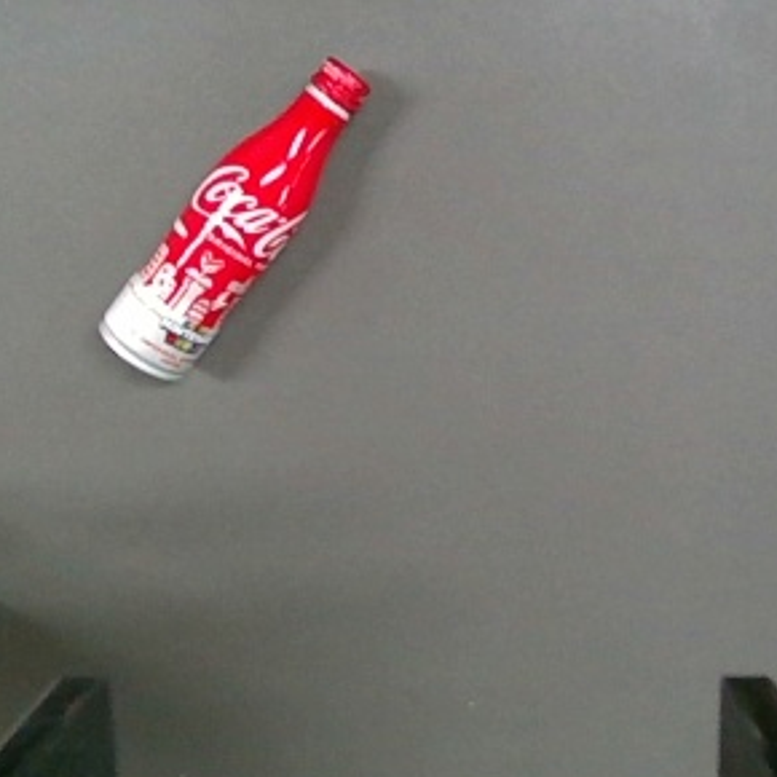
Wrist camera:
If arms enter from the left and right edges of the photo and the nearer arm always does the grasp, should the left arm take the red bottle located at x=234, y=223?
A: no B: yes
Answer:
B
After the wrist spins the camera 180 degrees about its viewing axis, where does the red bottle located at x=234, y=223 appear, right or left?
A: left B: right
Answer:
B
